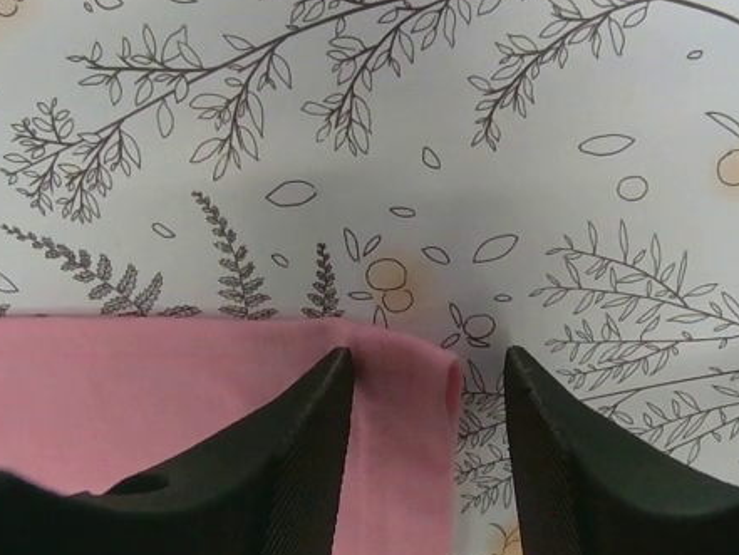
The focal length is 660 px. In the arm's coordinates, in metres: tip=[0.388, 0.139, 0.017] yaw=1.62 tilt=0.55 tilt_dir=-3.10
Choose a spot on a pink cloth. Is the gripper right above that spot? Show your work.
Pink cloth: pixel (72, 403)
Spot straight below the gripper: (426, 357)
Gap right in the image ≈ -0.085 m
Gap up in the image ≈ -0.012 m
Image right, in the arm's axes = (cos(yaw), sin(yaw)) = (cos(1.62), sin(1.62)) = (-0.049, 0.999)
Image up, in the arm's axes = (-sin(yaw), cos(yaw)) = (-0.999, -0.049)
Move = gap right × image right + gap up × image up = -0.085 × (-0.049, 0.999) + (-0.012) × (-0.999, -0.049) = (0.016, -0.084) m
New position = tip + move = (0.388, 0.139) + (0.016, -0.084) = (0.404, 0.055) m
Length of the move = √(0.016² + (-0.084)²) = 0.086 m
Lined up (within 0.02 m)? 0.086 ≥ 0.02, so no
